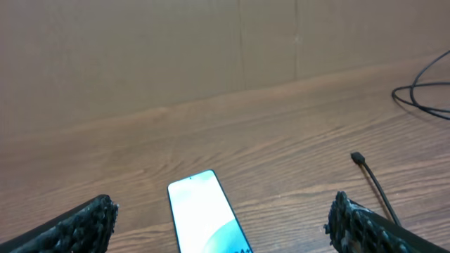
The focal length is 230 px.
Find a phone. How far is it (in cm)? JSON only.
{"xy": [208, 229], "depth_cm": 27.2}
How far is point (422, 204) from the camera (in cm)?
27.1
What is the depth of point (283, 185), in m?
0.326
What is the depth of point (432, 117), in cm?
41.1
